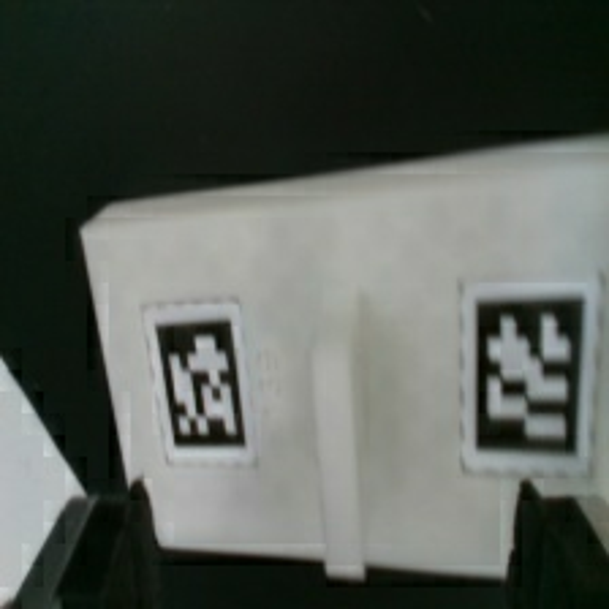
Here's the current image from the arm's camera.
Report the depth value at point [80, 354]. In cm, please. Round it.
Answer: 13 cm.
